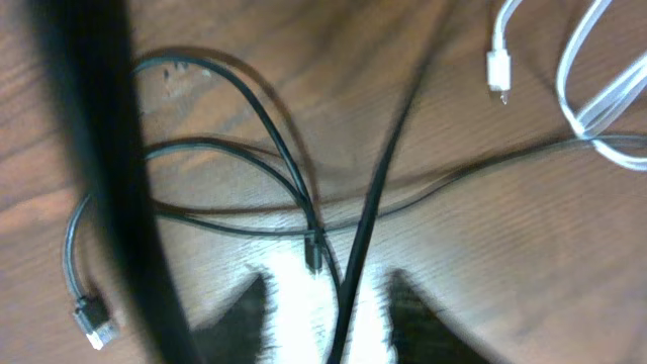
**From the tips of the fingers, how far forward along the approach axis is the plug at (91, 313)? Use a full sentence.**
Ignoring sideways offset, the plug at (91, 313) is ahead of the fingertips along the gripper's pointing direction by 0.089 m.

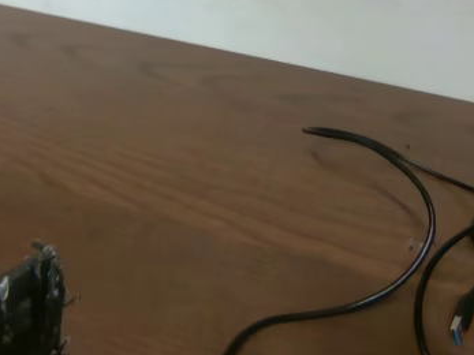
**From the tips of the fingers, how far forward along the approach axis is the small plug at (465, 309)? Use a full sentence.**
Ignoring sideways offset, the small plug at (465, 309) is ahead of the fingertips along the gripper's pointing direction by 0.148 m.

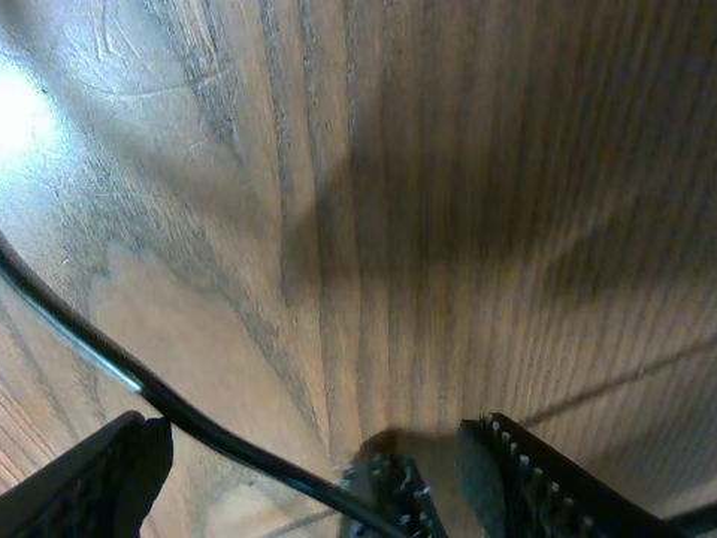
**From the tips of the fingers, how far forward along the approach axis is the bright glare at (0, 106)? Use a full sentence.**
Ignoring sideways offset, the bright glare at (0, 106) is ahead of the fingertips along the gripper's pointing direction by 0.032 m.

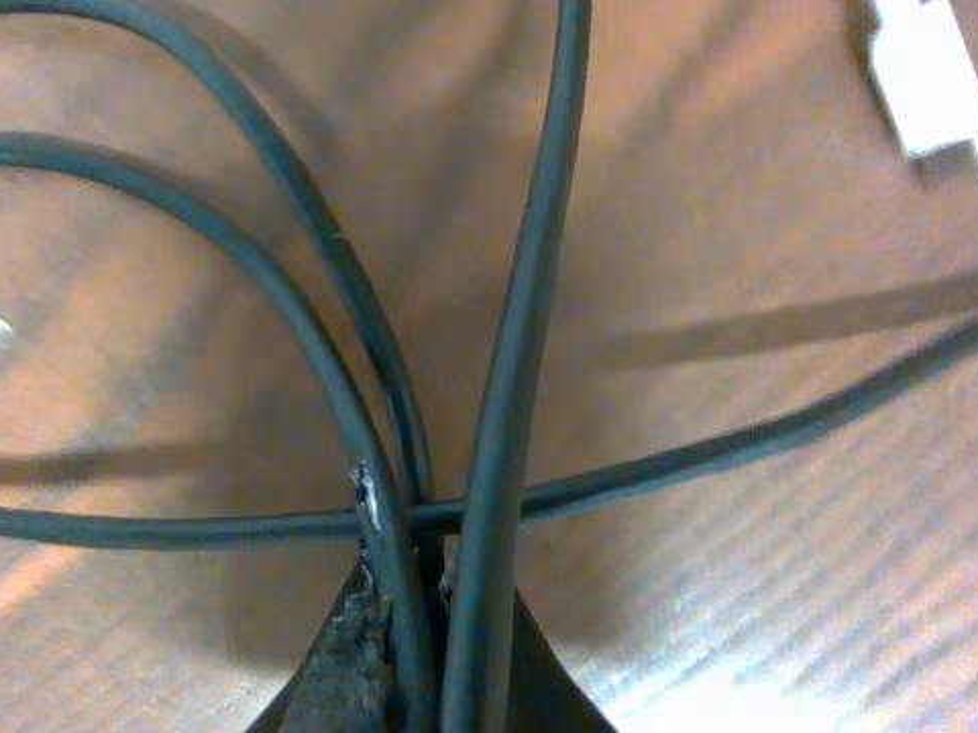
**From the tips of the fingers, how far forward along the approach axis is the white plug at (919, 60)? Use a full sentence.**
Ignoring sideways offset, the white plug at (919, 60) is ahead of the fingertips along the gripper's pointing direction by 0.038 m.

